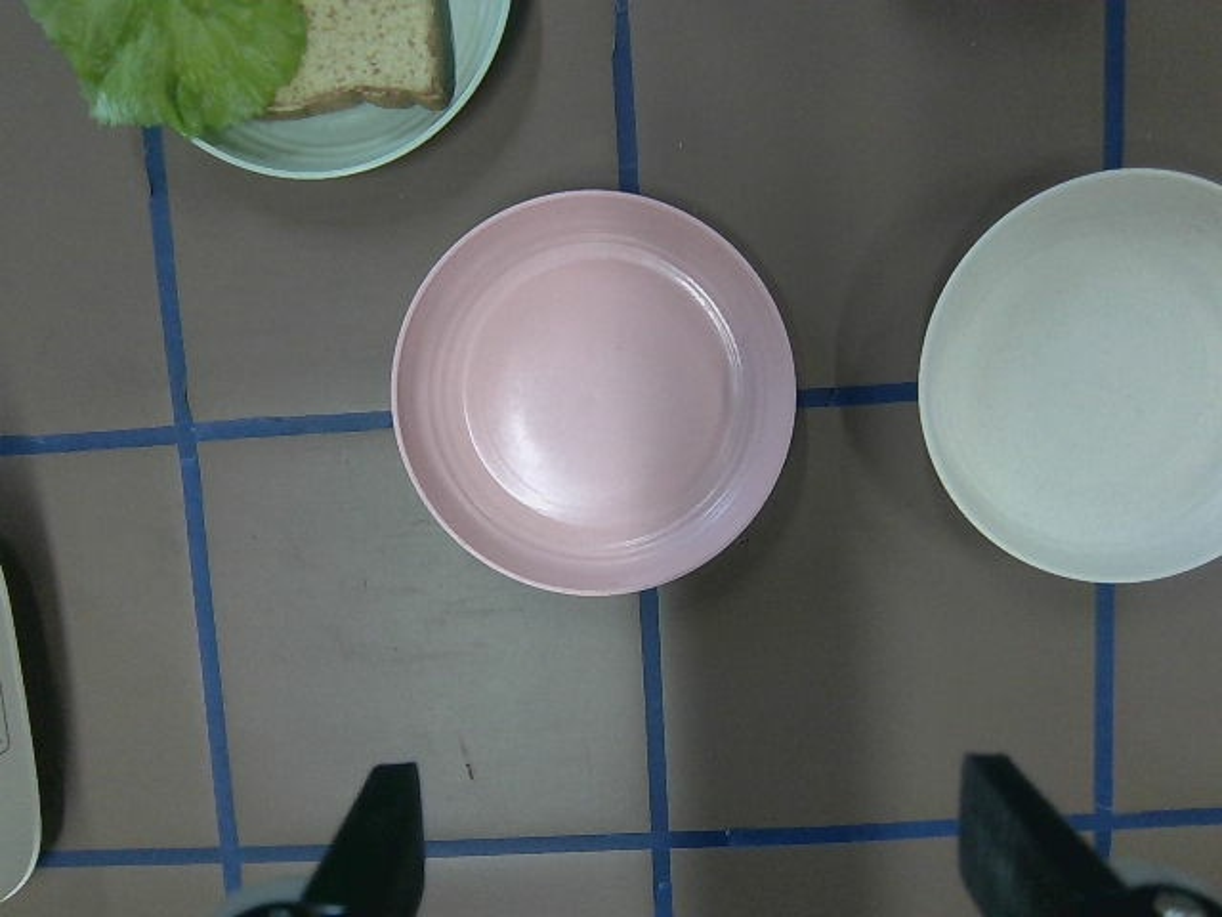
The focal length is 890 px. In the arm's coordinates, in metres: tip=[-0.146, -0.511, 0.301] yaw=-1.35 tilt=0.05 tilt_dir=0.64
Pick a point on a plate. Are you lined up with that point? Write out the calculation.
Plate: at (592, 381)
Going straight down, the gripper lands at: (656, 530)
Offset right in the picture ≈ -0.031 m
Offset up in the picture ≈ 0.080 m
Picture right, in the arm's axes = (cos(yaw), sin(yaw)) = (cos(-1.35), sin(-1.35)) = (0.219, -0.976)
Picture up, in the arm's axes = (-sin(yaw), cos(yaw)) = (0.976, 0.219)
Move = offset right * picture right + offset up * picture up = -0.031 * (0.219, -0.976) + 0.080 * (0.976, 0.219) = (0.071, 0.048) m
New position = tip + move = (-0.146, -0.511) + (0.071, 0.048) = (-0.075, -0.463) m
Length of the move = sqrt(0.071^2 + 0.048^2) = 0.086 m
Lined up (within 0.02 m)? 0.086 >= 0.02, so no
